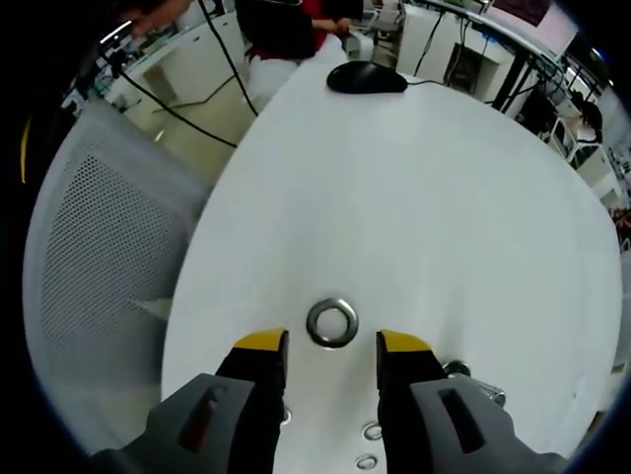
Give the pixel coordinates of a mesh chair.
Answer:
(100,248)

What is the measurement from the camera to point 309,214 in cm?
16.0

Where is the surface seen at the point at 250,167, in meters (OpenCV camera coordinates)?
(-0.067, -0.070, 0.180)

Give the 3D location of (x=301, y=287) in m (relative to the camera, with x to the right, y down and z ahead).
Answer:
(-0.015, 0.032, 0.142)

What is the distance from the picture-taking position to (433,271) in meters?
0.140

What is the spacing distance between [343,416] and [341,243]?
0.421 feet

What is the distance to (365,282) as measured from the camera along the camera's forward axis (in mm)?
141

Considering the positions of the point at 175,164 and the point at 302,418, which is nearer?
the point at 302,418

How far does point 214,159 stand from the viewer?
112.9cm

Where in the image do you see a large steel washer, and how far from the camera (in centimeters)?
(332,322), 13.3 centimeters

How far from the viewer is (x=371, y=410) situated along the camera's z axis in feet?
0.360

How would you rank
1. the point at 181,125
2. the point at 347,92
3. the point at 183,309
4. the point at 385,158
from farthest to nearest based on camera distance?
the point at 181,125 > the point at 347,92 > the point at 385,158 > the point at 183,309

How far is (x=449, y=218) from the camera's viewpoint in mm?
153

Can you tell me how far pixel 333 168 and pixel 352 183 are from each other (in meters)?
0.022

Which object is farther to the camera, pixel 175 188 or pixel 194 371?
pixel 175 188

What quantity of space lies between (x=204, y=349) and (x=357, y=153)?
0.692ft

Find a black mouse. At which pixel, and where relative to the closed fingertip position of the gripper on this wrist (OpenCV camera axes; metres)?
[367, 78], offset (0.051, -0.264, 0.072)

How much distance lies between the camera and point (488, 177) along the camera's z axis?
167 mm

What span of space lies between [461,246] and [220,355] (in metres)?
0.208

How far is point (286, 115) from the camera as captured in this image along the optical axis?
20.3cm
